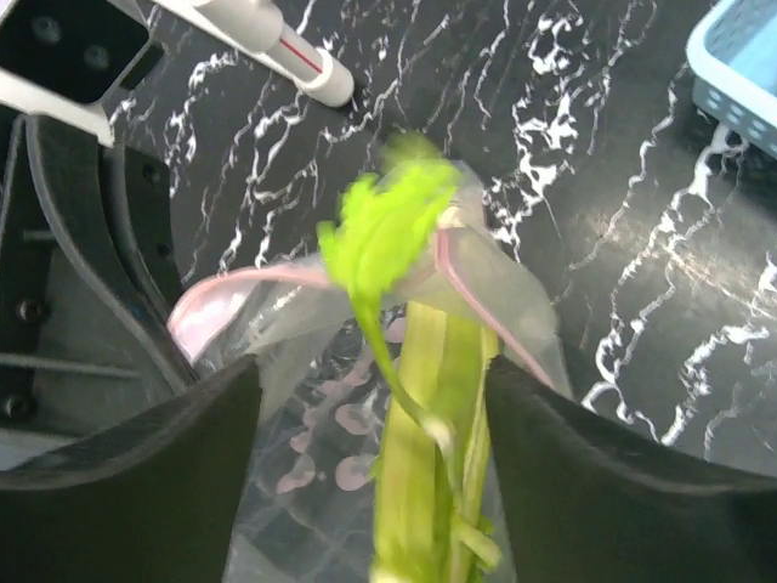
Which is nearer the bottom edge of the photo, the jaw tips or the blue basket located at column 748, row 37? the jaw tips
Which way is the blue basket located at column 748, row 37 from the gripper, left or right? right
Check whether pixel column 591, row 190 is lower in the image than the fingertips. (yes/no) no
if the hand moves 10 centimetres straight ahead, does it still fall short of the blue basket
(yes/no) yes
